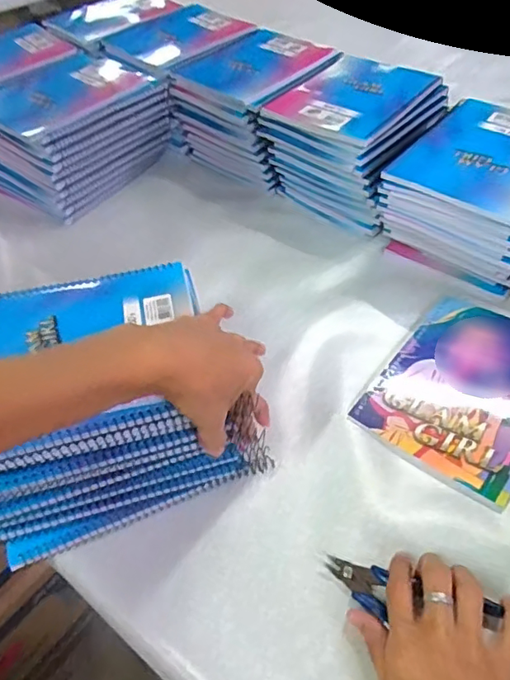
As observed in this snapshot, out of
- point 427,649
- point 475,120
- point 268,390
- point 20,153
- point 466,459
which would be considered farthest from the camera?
point 20,153

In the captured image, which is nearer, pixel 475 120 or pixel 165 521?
pixel 165 521

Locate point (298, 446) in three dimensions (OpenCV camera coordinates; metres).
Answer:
(0.039, 0.095, 0.476)

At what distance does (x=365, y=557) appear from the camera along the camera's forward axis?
40.4cm

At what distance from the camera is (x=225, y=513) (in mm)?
436

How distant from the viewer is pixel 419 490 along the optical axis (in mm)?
438

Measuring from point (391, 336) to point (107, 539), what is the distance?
33.1 cm

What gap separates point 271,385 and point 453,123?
37.6 centimetres

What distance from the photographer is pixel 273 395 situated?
1.694 ft

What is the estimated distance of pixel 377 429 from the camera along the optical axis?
479mm

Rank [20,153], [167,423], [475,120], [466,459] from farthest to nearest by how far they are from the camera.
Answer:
[20,153], [475,120], [466,459], [167,423]

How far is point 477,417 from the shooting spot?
1.563 ft

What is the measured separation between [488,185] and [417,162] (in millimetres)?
76

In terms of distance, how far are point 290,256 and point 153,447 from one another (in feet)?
1.127

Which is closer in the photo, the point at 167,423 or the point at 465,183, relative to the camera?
the point at 167,423

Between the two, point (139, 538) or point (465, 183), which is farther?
point (465, 183)

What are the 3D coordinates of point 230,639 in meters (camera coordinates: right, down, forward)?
(-0.017, 0.210, 0.375)

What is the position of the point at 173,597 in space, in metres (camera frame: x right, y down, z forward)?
(-0.060, 0.190, 0.394)

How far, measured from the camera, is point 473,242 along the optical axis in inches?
21.86

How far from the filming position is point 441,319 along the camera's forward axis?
55.6 cm

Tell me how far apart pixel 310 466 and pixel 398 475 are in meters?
0.074

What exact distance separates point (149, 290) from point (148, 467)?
0.492 ft

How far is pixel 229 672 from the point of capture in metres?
0.361
